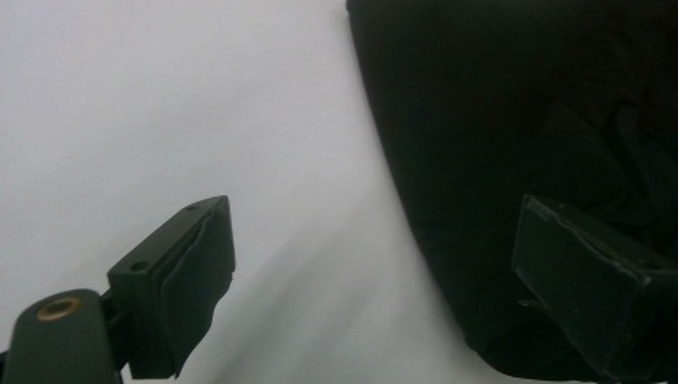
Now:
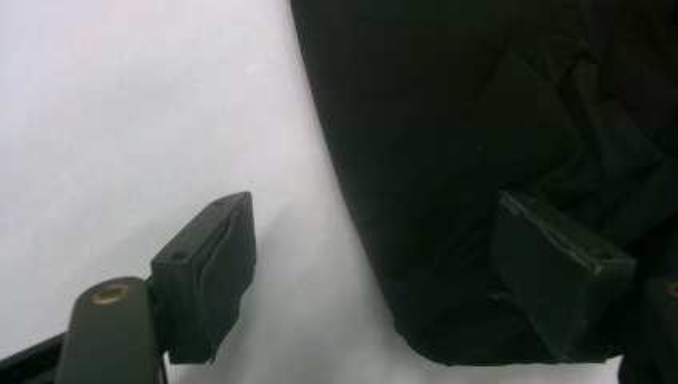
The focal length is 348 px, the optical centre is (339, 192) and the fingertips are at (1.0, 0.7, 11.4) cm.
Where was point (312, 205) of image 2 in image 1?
[376, 233]
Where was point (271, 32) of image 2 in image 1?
[339, 81]
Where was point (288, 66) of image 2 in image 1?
[356, 112]
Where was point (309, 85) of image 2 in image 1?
[376, 130]
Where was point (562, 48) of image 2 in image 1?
[603, 96]
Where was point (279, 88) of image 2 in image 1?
[348, 131]
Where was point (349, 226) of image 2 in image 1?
[415, 251]
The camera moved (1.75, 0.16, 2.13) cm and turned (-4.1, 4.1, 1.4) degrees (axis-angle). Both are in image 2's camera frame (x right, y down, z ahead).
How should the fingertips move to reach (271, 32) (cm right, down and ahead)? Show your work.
In image 1: (339, 81)
Lens distortion: small
With the camera's turn undone = (339, 81) rotated by (4.1, -4.1, -1.4) degrees = (311, 53)
Shift in x = 311 - 271 = 40 px
Pixels from centre = 311 - 339 = -28 px
Depth = (focal length * move right - pixels from centre * move ahead) / shift = (348 * 1.75 - (-28) * 2.13) / 40 = (609 - (-59.64)) / 40 = 668.64 / 40 = 16.7 cm
Right of the camera = (x - centre x) * depth / focal length = (271 - 339) * 16.7 / 348 = -3.3 cm
Down from the camera = (y - centre y) * depth / focal length = (32 - 192) * 16.7 / 348 = -7.7 cm
From the fingertips = (right, down, depth) - fingertips = (-3.3, -7.7, 16.7) - (1.0, 0.7, 11.4) = (-4.3, -8.4, 5.3) cm
Between the fingers? no
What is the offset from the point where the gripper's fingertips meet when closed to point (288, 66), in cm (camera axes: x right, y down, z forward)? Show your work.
In image 1: (356, 112)
Lens distortion: small
With the camera's turn undone = (356, 112) rotated by (4.1, -4.1, -1.4) degrees = (329, 85)
Shift in x = 329 - 288 = 41 px
Pixels from centre = 329 - 339 = -10 px
Depth = (focal length * move right - pixels from centre * move ahead) / shift = (348 * 1.75 - (-10) * 2.13) / 41 = (609 - (-21.3)) / 41 = 630.3 / 41 = 15.4 cm
Right of the camera = (x - centre x) * depth / focal length = (288 - 339) * 15.4 / 348 = -2.3 cm
Down from the camera = (y - centre y) * depth / focal length = (66 - 192) * 15.4 / 348 = -5.6 cm
From the fingertips = (right, down, depth) - fingertips = (-2.3, -5.6, 15.4) - (1.0, 0.7, 11.4) = (-3.3, -6.3, 4.0) cm
Between the fingers? no
